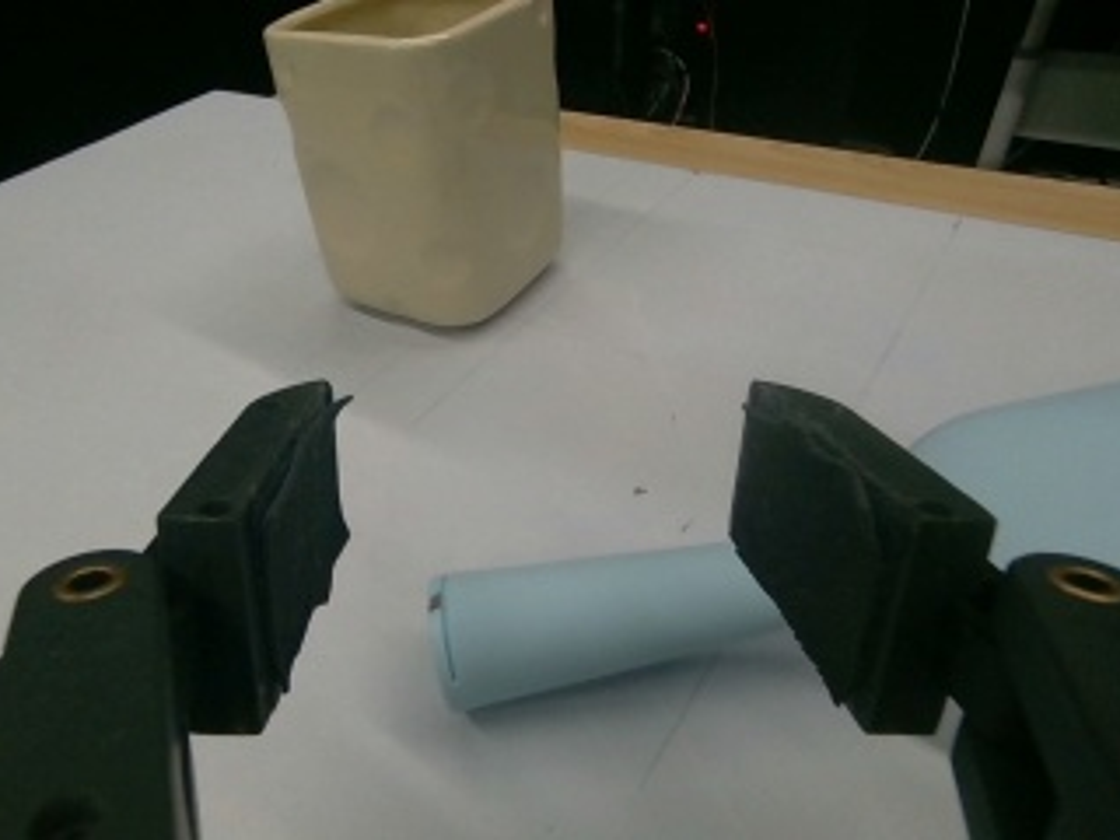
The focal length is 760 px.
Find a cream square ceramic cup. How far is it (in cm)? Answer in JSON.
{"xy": [414, 78], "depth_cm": 22.4}
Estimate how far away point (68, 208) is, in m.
0.430
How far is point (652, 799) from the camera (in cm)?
15.6
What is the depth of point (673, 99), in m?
1.686
